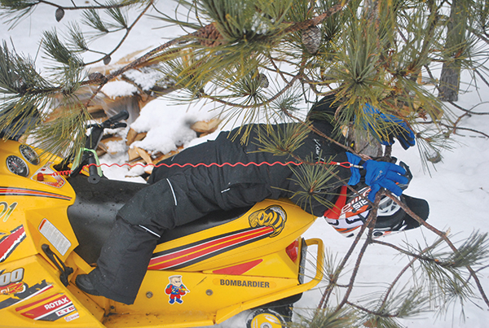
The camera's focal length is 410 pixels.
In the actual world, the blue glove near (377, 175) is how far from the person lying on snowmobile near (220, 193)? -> 0.49 m.
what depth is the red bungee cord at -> 1.37 m.
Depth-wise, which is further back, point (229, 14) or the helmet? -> The helmet.
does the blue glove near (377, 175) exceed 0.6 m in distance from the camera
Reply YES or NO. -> YES.
